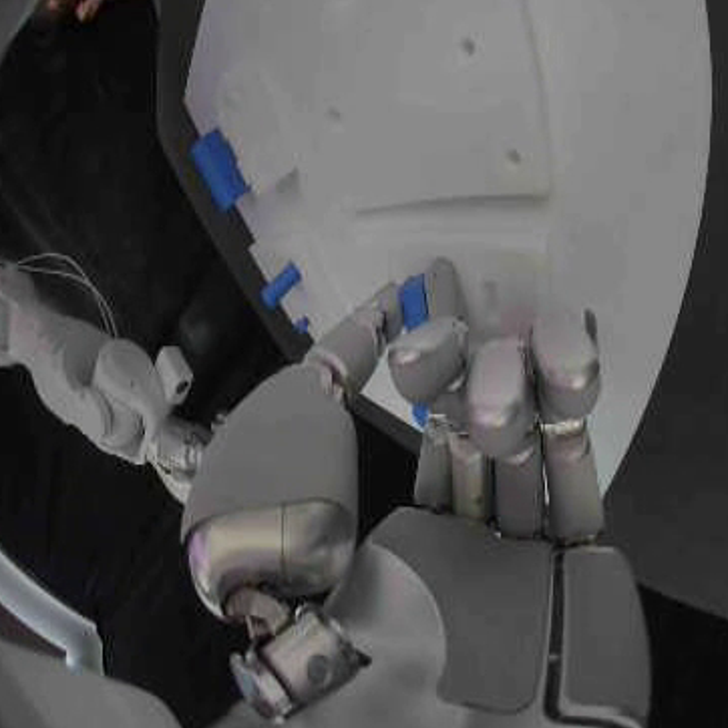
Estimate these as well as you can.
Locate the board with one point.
(525,73)

